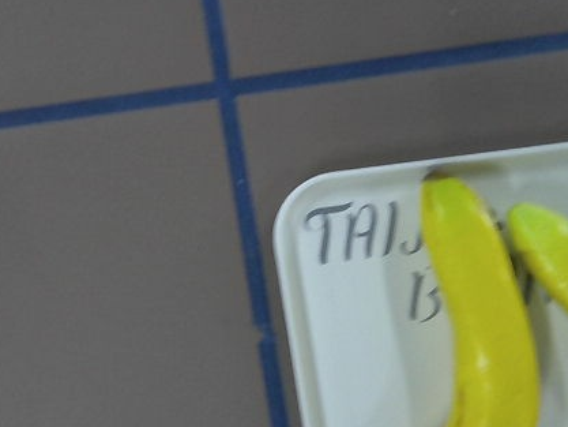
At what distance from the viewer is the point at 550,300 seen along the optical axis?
34.9 centimetres

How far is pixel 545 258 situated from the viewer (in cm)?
32.1

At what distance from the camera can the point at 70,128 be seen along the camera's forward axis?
34.4 cm

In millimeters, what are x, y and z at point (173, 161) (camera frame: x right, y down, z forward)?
(-61, -28, 345)

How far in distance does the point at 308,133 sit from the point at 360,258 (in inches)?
2.89

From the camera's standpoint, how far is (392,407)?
0.345 metres

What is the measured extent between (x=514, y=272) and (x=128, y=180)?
0.701 feet

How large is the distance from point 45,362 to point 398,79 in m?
0.248

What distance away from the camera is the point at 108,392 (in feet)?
1.133

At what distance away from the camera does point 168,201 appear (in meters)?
0.345

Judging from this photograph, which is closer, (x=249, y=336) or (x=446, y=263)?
(x=446, y=263)

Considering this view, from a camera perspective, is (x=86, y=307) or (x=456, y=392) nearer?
(x=456, y=392)

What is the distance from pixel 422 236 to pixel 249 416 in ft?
0.446

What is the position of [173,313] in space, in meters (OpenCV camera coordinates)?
(-0.061, 0.055, 0.346)

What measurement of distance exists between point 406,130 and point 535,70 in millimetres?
76

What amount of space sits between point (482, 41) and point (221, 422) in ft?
0.820

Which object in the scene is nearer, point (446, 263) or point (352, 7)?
point (446, 263)

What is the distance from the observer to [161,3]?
34.4cm

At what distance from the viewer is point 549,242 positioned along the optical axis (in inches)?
12.62

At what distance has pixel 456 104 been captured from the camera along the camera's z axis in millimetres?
346

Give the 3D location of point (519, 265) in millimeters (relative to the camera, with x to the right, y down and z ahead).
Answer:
(125, 28, 344)
